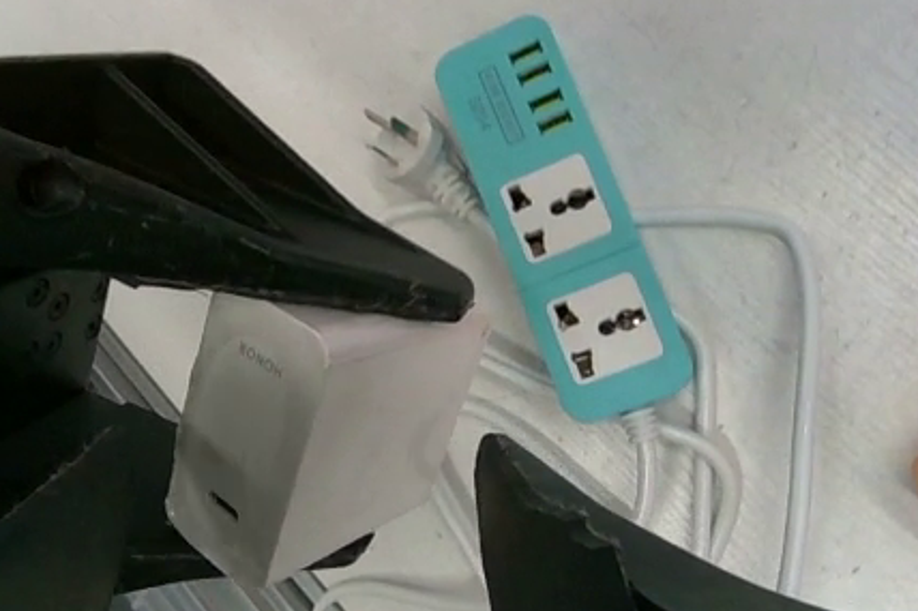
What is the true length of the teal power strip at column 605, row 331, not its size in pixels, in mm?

158

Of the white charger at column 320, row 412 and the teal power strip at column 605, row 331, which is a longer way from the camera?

teal power strip

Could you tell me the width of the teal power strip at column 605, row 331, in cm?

4.9

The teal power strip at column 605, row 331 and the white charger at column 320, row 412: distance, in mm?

200

